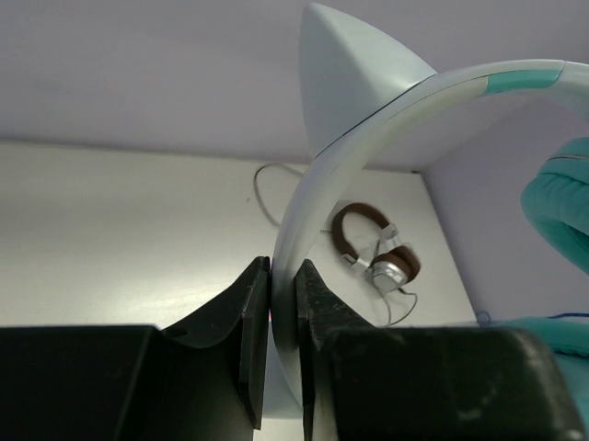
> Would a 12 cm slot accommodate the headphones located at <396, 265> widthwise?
Nope
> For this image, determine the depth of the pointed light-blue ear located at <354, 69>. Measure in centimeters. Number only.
11.4
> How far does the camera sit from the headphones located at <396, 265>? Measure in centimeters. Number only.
69.4
